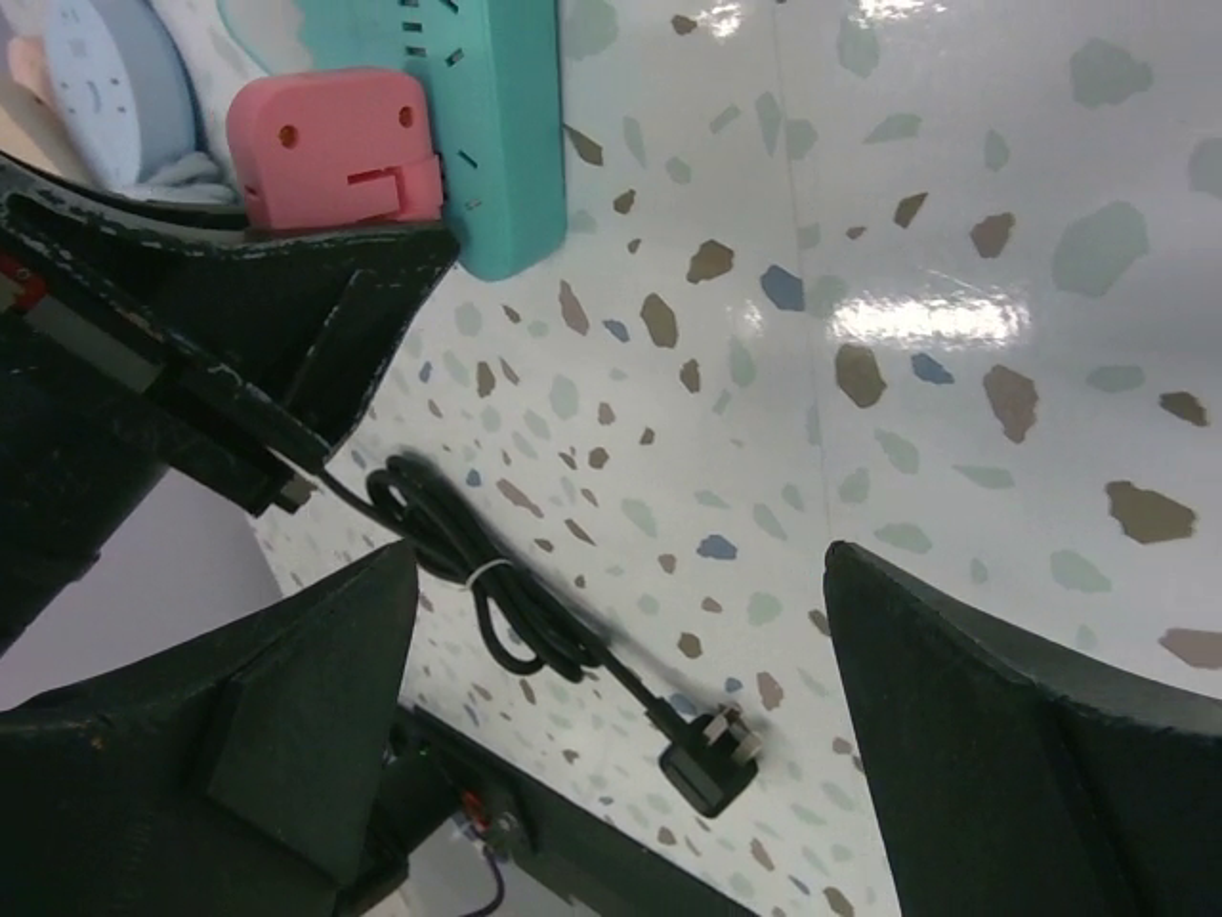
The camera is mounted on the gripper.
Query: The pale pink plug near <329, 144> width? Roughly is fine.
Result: approximately 5 cm
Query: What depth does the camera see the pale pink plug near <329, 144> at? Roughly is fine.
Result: approximately 20 cm
